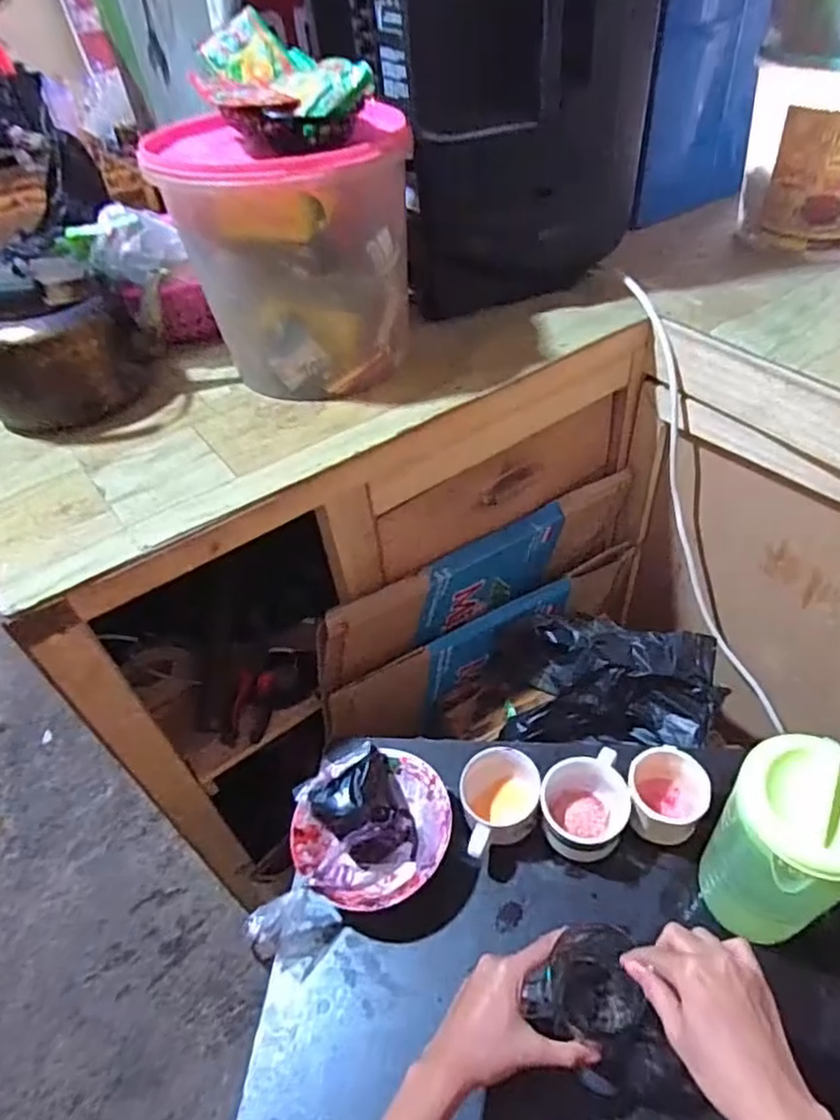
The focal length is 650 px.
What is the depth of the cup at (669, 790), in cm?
65.8
